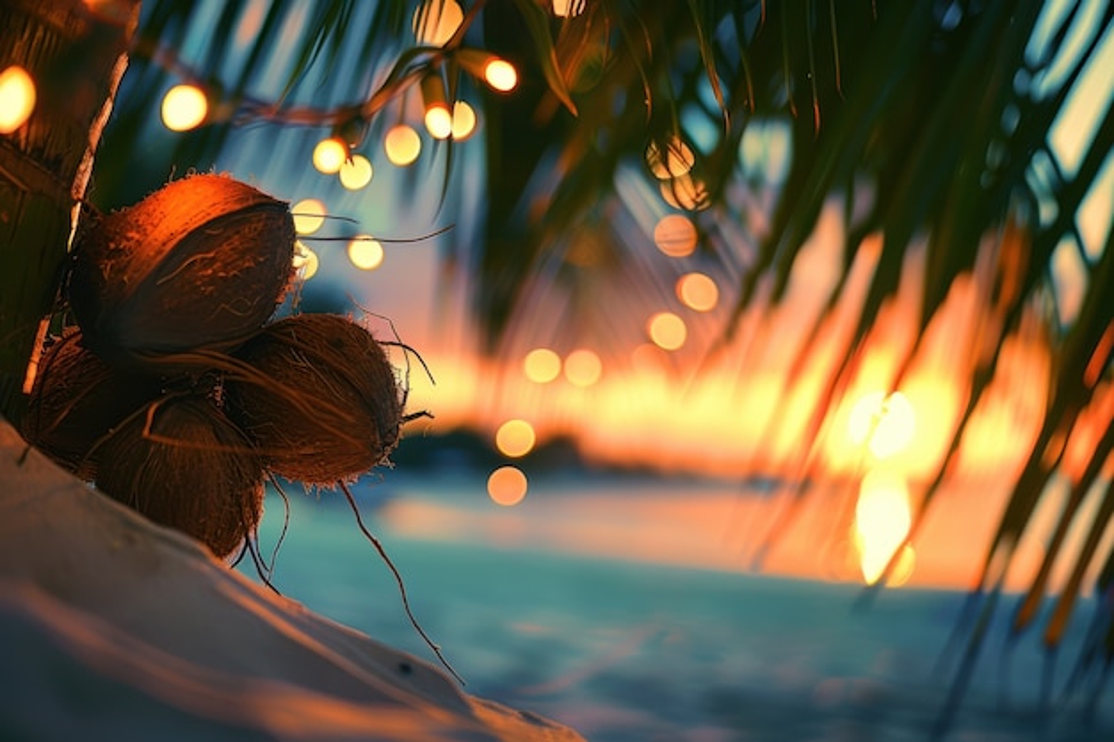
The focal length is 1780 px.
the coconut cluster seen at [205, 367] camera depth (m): 0.945
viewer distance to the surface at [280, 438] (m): 0.980
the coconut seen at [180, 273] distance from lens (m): 0.915
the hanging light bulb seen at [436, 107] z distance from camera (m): 1.221
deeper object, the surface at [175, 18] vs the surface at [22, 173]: surface at [175, 18]
